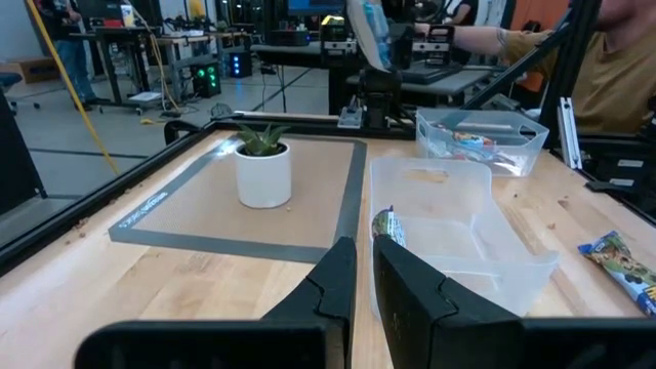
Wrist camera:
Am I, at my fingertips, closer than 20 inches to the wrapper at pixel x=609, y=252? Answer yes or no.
Yes.
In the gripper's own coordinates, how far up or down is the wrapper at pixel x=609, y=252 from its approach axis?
Down 4.9 inches.
